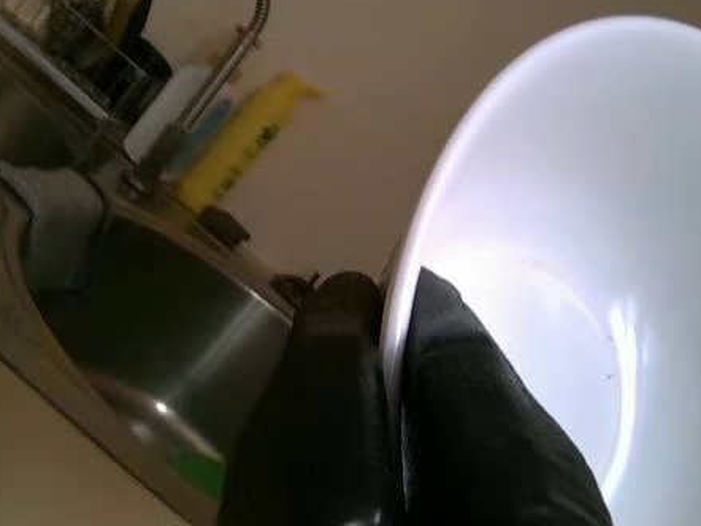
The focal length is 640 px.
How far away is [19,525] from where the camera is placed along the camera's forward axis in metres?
0.19

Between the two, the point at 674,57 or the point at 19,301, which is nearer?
the point at 674,57

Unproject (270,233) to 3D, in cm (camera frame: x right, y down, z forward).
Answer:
(-9.6, -3.5, 76.1)

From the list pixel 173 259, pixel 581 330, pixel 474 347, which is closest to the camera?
pixel 474 347

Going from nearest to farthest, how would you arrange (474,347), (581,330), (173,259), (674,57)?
(474,347) < (674,57) < (581,330) < (173,259)

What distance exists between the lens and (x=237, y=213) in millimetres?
759

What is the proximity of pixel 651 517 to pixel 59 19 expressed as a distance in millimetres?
743

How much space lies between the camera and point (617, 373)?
0.16 meters

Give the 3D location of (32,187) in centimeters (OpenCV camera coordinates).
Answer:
(-22.6, -5.3, 44.2)

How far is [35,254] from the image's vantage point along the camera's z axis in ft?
1.47

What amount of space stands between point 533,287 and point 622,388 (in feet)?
0.12

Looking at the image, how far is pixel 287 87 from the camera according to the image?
70.8cm

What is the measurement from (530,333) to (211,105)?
0.61m

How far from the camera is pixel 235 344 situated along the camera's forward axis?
66.8 cm

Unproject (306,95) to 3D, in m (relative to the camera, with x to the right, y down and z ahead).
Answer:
(-0.051, -0.191, 0.728)

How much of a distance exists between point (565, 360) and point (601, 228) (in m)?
0.03

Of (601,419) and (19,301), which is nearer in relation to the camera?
(601,419)

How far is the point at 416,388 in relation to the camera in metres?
0.07

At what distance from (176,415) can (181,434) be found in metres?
0.02

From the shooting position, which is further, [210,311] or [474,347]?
[210,311]

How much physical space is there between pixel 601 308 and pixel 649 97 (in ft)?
0.18

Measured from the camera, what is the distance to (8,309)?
29.7cm

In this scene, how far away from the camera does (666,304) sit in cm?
15.9
